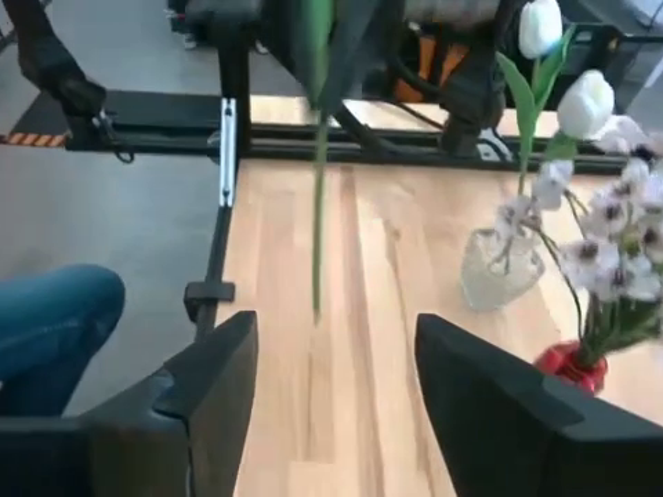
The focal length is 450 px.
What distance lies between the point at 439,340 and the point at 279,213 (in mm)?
566

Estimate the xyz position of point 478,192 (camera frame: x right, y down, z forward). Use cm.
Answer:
(22.7, -8.7, 71.5)

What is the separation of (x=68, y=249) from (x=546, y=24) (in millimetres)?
1607

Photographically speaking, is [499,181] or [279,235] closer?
[279,235]

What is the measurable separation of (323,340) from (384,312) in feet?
0.283

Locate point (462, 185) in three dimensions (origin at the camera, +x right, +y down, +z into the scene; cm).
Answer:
(20.4, -9.9, 72.3)

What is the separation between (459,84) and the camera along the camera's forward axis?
65.4 centimetres

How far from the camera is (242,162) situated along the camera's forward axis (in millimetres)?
707

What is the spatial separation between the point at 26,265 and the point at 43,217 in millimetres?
232

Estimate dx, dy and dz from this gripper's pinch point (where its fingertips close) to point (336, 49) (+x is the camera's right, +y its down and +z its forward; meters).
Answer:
(-0.001, -0.114, 0.104)

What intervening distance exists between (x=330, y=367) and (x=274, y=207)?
25.9 cm

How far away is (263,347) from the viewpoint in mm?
508

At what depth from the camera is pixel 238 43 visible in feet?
1.864

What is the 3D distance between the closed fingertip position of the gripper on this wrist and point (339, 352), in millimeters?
417

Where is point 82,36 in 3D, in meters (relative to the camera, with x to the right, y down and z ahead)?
(-1.437, -1.221, 2.457)

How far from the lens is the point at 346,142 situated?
0.737 metres

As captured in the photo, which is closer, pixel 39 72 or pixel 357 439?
pixel 357 439

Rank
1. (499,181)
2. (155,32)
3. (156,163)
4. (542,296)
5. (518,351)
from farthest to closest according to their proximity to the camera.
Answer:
1. (155,32)
2. (156,163)
3. (499,181)
4. (542,296)
5. (518,351)

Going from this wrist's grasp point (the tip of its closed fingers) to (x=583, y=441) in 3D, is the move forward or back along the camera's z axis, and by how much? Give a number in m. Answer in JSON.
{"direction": "back", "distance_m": 0.053}

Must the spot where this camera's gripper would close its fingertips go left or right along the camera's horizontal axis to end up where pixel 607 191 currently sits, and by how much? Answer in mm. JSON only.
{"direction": "right", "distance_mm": 139}

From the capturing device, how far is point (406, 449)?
0.455m

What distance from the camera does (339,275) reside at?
1.919ft

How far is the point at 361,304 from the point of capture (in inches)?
22.07

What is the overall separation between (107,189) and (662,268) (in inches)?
72.60

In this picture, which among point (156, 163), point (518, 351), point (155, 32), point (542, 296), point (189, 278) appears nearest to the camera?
point (518, 351)

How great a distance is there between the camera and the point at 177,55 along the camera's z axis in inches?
94.23

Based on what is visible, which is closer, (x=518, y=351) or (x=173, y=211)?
(x=518, y=351)
